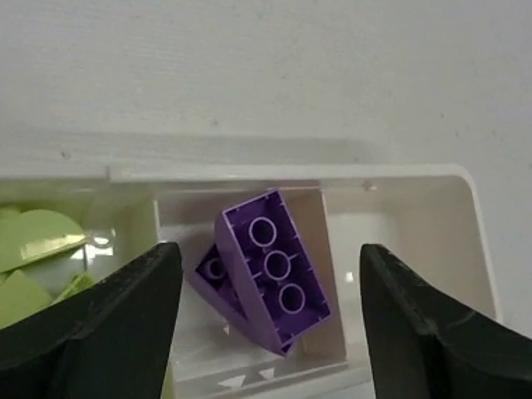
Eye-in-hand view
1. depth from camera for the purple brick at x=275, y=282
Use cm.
24.1
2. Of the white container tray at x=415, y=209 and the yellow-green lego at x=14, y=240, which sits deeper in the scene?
white container tray
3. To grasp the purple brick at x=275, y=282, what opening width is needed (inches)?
1.4
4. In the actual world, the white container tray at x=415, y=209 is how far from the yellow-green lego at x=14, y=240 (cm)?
21.9
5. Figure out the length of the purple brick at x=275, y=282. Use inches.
2.5
